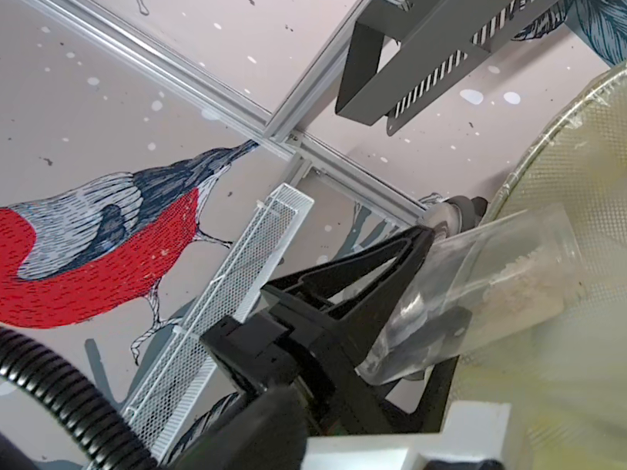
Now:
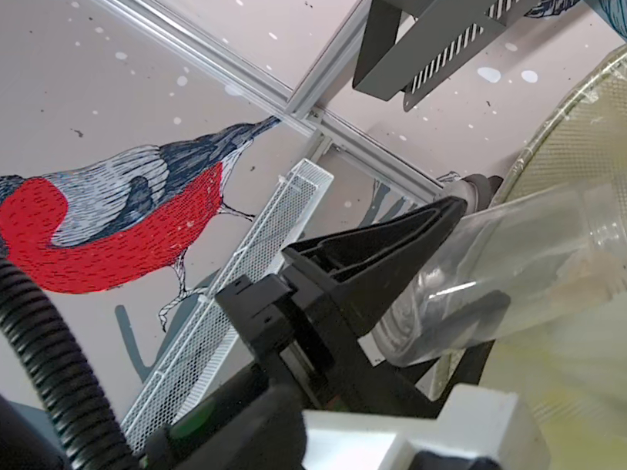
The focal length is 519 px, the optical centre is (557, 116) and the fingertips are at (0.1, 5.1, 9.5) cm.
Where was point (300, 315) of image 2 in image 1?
[303, 352]
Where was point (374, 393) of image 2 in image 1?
[368, 414]
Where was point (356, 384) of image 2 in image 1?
[353, 409]
